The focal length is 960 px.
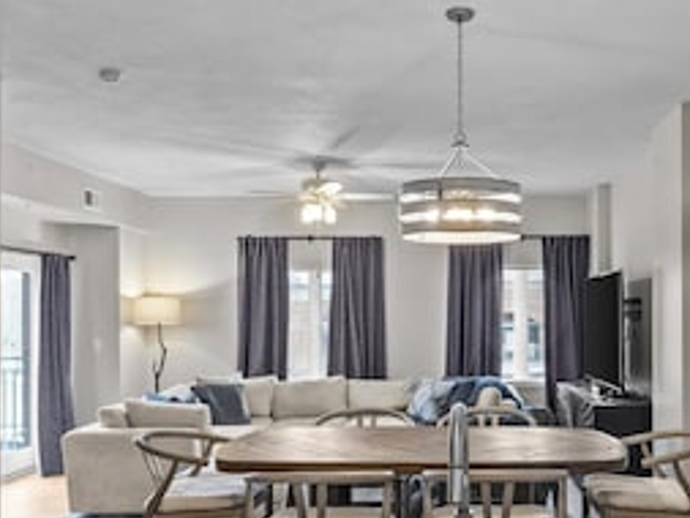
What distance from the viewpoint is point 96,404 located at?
894 centimetres

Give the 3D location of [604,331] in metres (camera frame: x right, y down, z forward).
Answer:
(1.97, 0.55, 7.10)

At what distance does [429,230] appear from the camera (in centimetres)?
394

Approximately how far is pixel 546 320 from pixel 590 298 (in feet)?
4.85

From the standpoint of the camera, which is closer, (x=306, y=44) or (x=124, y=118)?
(x=306, y=44)

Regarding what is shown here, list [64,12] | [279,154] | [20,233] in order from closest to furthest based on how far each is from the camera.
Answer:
[64,12] < [279,154] < [20,233]

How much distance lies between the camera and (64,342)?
28.4ft

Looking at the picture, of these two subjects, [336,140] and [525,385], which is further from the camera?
[525,385]

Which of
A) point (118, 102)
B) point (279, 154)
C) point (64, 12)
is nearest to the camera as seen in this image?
point (64, 12)

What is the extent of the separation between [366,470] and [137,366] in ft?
19.8

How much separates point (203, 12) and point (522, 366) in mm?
6083

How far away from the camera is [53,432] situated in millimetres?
8604

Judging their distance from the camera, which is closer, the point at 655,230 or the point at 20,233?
the point at 655,230

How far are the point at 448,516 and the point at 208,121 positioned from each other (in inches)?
117

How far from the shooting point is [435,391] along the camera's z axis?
7910 millimetres

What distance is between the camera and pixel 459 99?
5.06m

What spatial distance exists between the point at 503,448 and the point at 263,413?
480 cm

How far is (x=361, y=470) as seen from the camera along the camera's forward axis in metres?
3.75

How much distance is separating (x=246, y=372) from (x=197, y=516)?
493cm

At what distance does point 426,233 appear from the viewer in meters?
3.96

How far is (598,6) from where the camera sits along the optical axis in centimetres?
367

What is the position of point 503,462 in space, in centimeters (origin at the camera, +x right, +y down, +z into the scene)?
(62, 80, 369)

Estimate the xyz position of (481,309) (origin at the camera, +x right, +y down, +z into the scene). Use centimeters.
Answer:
(131, 49, 905)
